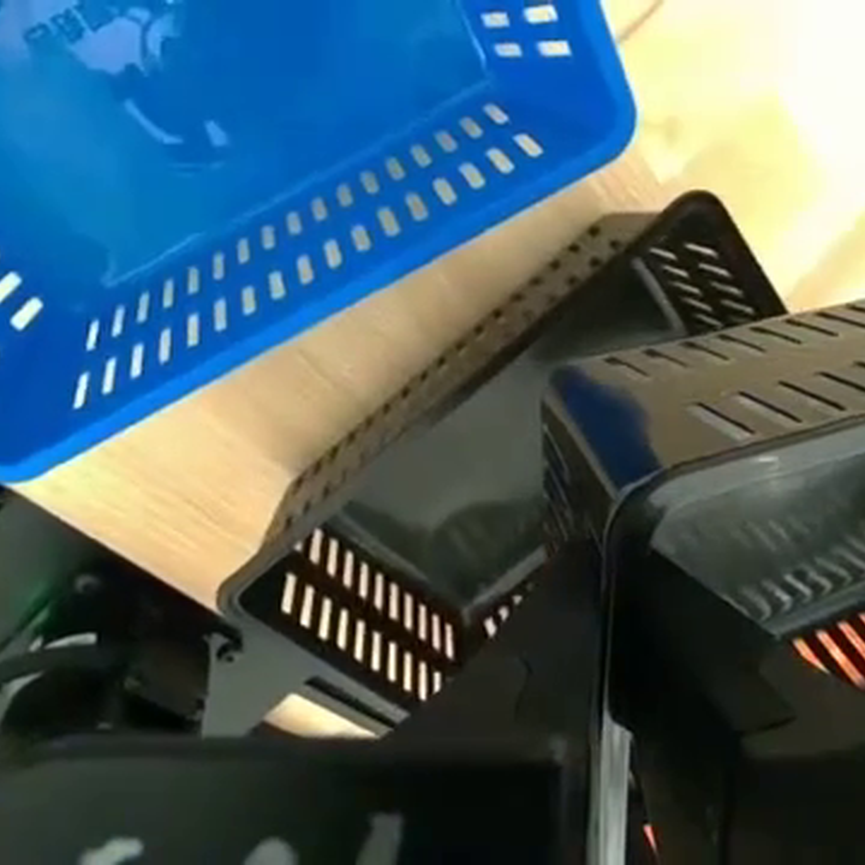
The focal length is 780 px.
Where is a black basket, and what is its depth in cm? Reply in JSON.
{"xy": [390, 573], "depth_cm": 26.7}
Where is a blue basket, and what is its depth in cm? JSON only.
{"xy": [106, 183], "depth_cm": 19.5}
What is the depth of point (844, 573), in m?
0.195
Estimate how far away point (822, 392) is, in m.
0.111
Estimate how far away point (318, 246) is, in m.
0.180
